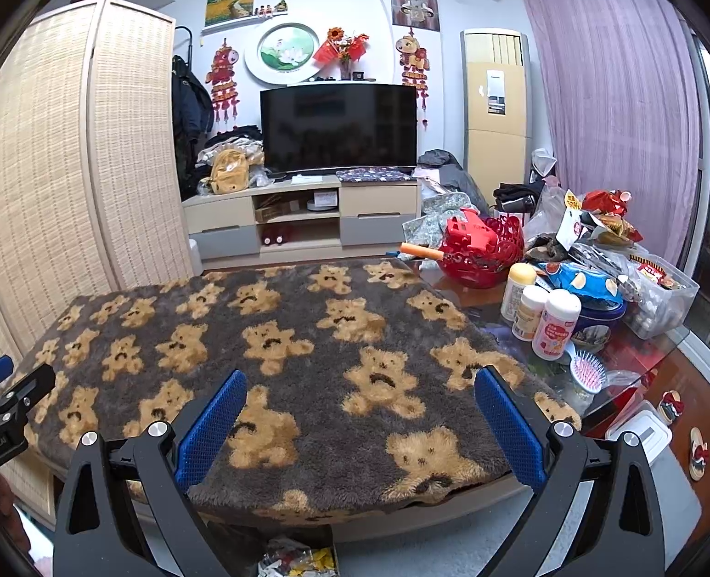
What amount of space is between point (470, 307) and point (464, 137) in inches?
67.93

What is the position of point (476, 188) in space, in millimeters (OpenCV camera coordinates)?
(836, -695, 1738)

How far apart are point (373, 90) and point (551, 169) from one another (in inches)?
54.93

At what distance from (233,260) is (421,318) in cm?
151.0

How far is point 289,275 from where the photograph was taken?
63.5cm

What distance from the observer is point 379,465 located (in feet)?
0.814

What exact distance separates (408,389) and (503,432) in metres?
0.273

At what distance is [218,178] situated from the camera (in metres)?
1.470

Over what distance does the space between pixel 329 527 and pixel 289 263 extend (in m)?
1.573

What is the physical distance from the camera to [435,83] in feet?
5.654

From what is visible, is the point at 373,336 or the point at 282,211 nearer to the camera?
the point at 373,336

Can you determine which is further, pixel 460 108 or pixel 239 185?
pixel 460 108

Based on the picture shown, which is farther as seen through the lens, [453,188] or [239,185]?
[453,188]

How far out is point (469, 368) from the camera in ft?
1.186

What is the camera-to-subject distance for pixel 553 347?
35.0 centimetres

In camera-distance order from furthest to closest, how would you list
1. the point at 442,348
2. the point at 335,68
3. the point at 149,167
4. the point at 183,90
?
the point at 335,68, the point at 183,90, the point at 149,167, the point at 442,348

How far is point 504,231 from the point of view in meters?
0.607

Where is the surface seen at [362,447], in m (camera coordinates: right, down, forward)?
(0.007, 0.170, 0.269)

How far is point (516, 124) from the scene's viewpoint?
1418 millimetres

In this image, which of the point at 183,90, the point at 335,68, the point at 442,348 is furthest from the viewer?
the point at 335,68

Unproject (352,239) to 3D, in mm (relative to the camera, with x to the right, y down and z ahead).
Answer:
(-18, -298, 1707)

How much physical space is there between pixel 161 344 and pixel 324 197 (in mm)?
1377

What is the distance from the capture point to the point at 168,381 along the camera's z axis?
343mm
